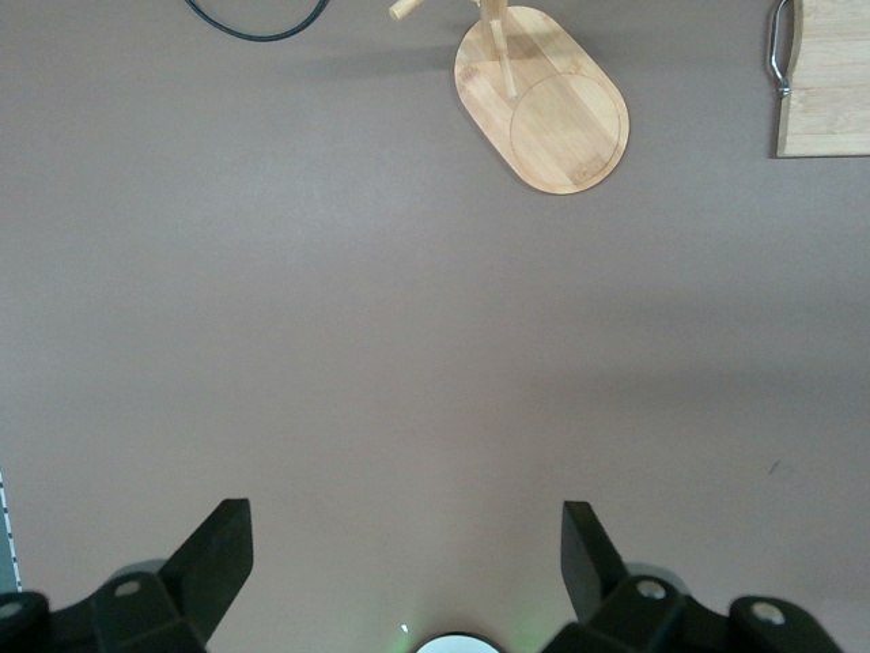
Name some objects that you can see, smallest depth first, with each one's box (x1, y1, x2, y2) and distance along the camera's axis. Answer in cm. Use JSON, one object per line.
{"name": "wooden tray", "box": [778, 0, 870, 156], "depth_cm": 54.4}
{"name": "wooden tray", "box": [454, 7, 629, 195], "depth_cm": 57.9}

